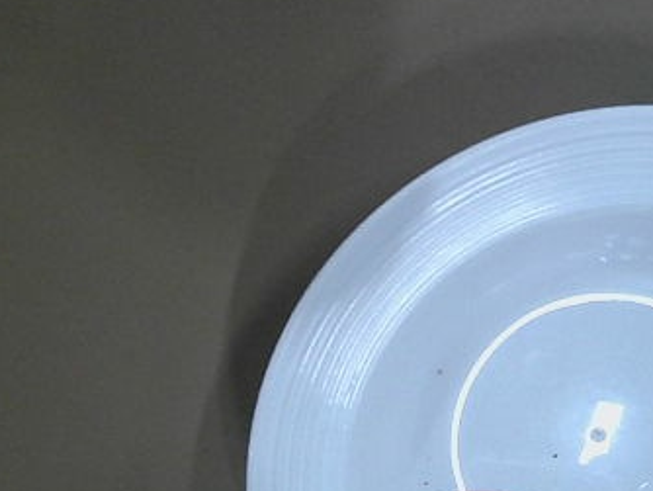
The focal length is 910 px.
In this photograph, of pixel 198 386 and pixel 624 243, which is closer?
pixel 624 243

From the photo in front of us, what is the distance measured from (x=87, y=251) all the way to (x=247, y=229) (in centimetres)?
5.0

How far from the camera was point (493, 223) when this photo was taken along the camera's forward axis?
0.261 meters

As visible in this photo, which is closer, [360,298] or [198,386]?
[360,298]

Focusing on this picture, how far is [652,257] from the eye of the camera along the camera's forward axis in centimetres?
26.9

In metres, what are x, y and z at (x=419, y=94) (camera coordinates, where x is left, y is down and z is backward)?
(-0.029, -0.047, -0.279)

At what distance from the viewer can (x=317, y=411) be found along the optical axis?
27.8 cm

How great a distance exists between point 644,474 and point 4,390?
20.8 cm

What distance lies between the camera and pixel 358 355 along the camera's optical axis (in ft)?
0.901

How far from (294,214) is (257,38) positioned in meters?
0.055

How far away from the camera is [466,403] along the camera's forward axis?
0.287 m

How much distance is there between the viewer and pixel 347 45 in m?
0.276

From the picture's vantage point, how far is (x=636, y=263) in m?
0.271

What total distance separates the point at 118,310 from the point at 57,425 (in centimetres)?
4.4

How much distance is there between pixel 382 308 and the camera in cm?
27.1

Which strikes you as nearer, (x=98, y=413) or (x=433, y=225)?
(x=433, y=225)

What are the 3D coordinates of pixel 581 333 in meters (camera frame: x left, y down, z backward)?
(-0.080, 0.028, -0.282)

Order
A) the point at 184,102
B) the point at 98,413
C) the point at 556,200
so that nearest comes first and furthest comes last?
the point at 556,200 → the point at 184,102 → the point at 98,413

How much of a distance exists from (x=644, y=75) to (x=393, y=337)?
113mm

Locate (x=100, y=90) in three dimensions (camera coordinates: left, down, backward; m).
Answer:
(0.068, -0.047, -0.281)

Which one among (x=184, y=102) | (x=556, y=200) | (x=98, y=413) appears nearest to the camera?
(x=556, y=200)

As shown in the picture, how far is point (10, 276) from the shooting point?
294 millimetres

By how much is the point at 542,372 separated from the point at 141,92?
0.151 meters
